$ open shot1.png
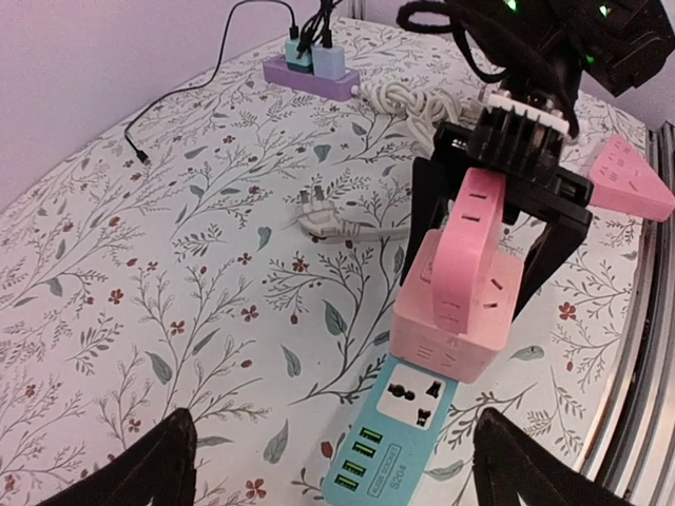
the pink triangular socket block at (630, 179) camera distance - 0.308 m
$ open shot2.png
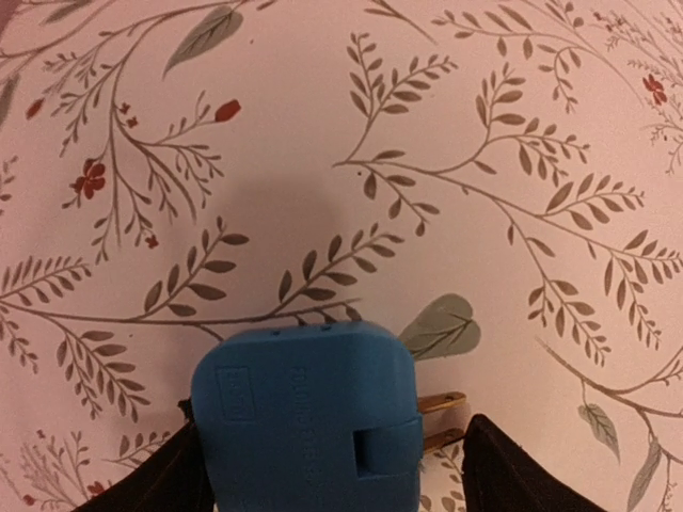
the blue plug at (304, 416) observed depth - 0.077 m
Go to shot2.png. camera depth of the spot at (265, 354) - 0.078 m
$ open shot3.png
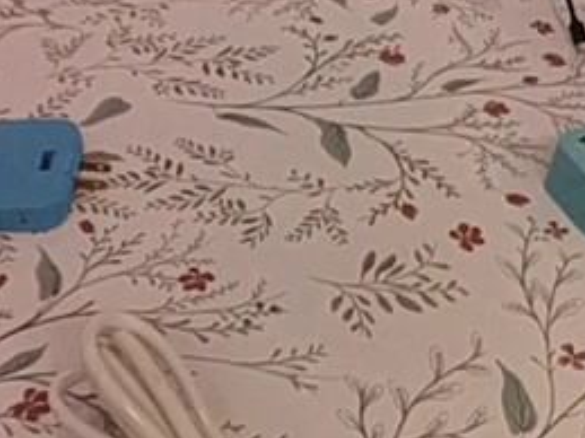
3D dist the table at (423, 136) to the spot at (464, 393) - 0.161 m
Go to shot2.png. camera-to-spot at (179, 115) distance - 0.100 m
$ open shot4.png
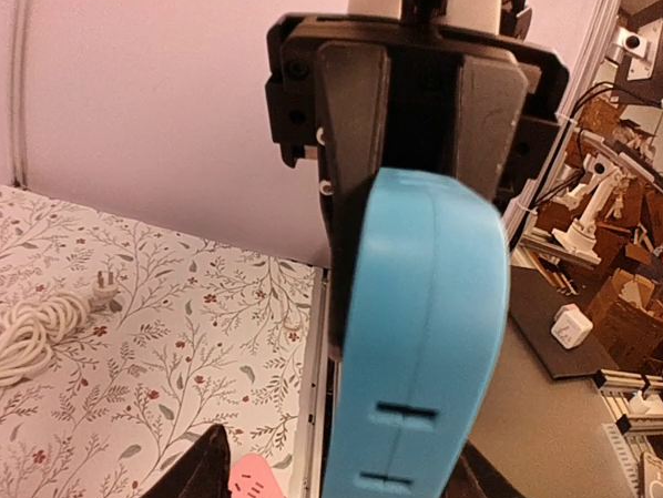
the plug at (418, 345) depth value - 0.037 m
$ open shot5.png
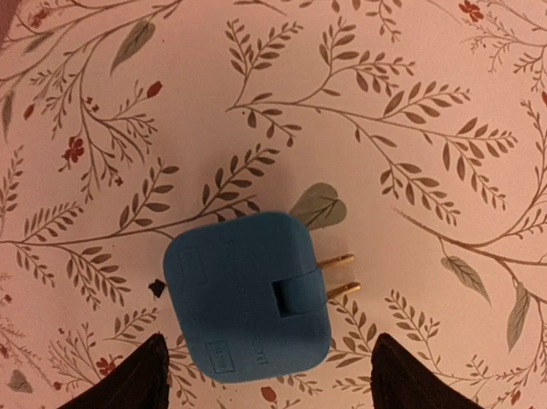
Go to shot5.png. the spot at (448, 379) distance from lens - 0.117 m
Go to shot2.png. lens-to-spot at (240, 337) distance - 0.086 m
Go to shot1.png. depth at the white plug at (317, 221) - 0.321 m
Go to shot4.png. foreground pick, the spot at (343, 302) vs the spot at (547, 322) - The spot at (343, 302)
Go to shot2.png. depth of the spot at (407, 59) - 0.102 m
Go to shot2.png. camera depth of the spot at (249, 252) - 0.099 m
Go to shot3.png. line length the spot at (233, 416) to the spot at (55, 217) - 0.134 m
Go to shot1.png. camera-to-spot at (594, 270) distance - 0.276 m
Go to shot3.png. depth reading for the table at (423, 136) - 0.410 m
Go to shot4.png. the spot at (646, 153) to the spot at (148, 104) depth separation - 2.395 m
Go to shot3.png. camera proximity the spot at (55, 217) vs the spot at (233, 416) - The spot at (233, 416)
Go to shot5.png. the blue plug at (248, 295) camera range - 0.103 m
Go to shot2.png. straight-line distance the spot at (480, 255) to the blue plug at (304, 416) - 0.065 m
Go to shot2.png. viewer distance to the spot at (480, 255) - 0.100 m
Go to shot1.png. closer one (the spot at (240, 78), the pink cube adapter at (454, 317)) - The pink cube adapter at (454, 317)
